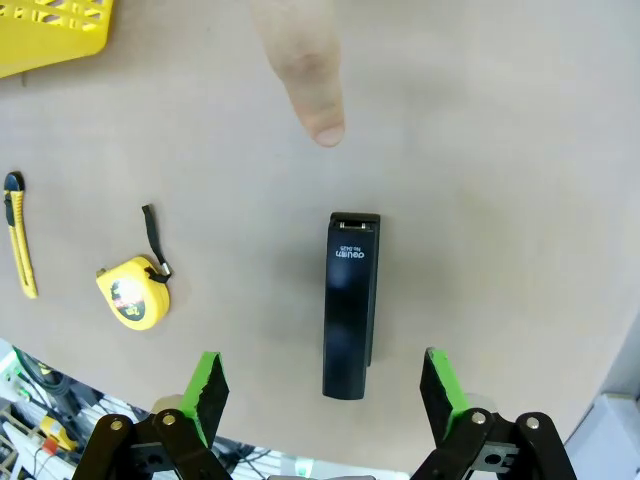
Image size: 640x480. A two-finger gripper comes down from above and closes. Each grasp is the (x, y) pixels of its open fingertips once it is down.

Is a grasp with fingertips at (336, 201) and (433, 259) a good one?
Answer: No

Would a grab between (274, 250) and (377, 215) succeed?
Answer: No

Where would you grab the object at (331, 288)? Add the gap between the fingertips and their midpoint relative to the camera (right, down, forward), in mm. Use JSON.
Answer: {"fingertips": [[314, 297], [387, 303]], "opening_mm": 48, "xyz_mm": [20, 34, 236]}

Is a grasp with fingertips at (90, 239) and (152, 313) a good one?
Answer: No

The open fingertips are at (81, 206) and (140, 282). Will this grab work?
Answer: No

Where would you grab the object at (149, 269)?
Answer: [[114, 244], [179, 325]]

